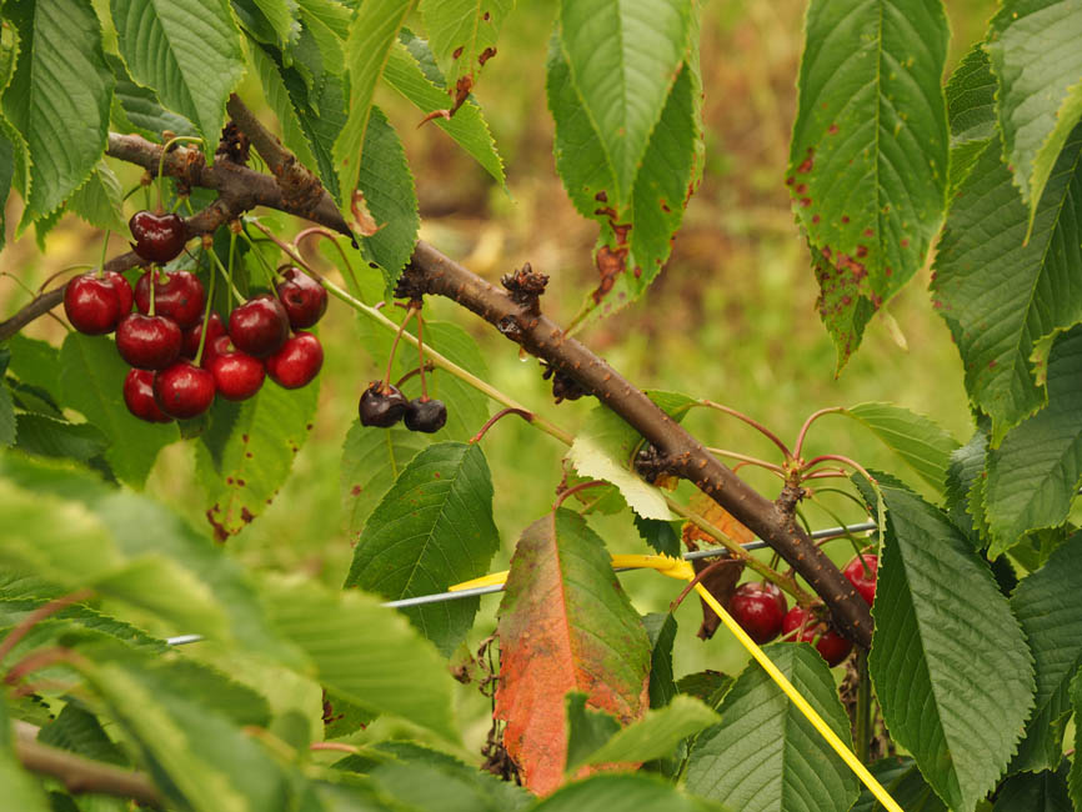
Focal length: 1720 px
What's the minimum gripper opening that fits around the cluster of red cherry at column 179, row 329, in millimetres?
Just about 94 mm.
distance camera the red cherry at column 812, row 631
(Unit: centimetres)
About 59.6 cm.
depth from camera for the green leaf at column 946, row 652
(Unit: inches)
About 20.9 in from the camera.
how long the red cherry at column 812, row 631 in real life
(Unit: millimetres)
About 26 mm.
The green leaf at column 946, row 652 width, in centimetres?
4.8 cm wide.
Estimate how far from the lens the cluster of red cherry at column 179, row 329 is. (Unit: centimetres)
Maybe 61.3 cm.
